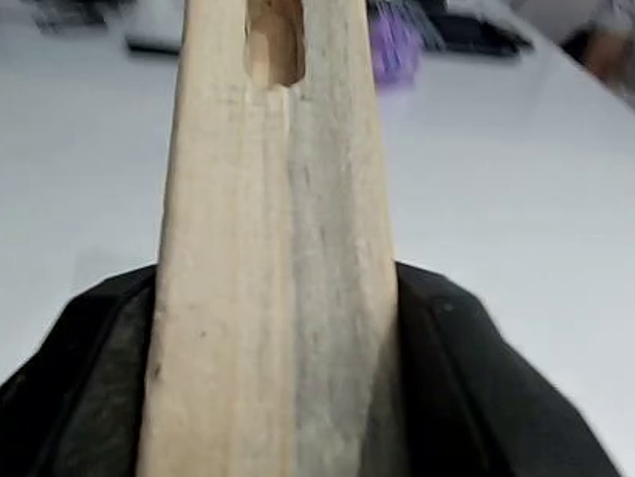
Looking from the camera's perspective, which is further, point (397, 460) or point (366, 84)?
point (366, 84)

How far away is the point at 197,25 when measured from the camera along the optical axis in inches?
3.91

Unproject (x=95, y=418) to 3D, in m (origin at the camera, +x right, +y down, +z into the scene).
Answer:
(-0.028, 0.023, 0.058)

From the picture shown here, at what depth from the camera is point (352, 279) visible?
0.08 m

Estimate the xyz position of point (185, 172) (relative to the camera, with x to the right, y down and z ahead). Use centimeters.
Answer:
(-2.4, -1.2, 8.6)

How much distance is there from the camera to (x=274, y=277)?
0.08 metres

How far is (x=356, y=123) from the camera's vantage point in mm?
94

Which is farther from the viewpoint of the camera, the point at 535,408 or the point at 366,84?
the point at 366,84

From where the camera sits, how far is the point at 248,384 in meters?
0.07

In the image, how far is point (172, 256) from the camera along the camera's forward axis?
0.257 ft

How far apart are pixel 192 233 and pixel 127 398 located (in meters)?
0.03

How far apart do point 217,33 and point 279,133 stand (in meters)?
0.03

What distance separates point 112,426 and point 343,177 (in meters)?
0.06

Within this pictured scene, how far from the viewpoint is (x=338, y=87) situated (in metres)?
0.10

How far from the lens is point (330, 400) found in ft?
0.23

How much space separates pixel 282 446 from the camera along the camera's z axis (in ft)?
0.22

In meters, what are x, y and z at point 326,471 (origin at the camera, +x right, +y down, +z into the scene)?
(0.001, 0.033, 0.066)

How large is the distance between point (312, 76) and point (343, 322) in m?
0.05
